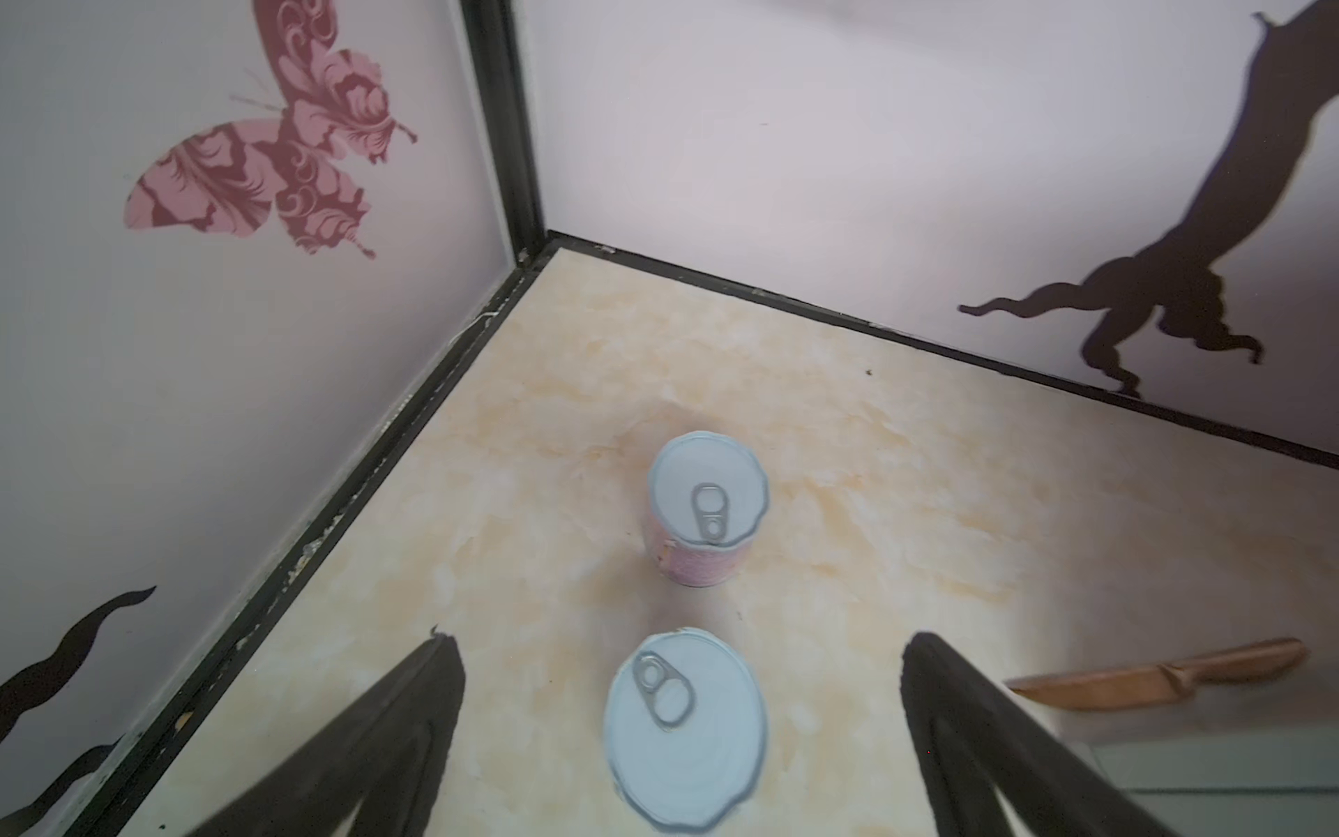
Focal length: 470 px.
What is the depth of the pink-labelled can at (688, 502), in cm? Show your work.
True size ≈ 6.8 cm
Edge pixels: (647, 484), (755, 533)
Apparent size = √((755 − 647)² + (533 − 484)²) = 119 px
Depth = focal length × true size / apparent size = 470 × 6.8 / 119 = 26.9 cm
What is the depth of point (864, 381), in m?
0.425
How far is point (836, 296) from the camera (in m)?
0.491
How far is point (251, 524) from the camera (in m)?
0.317
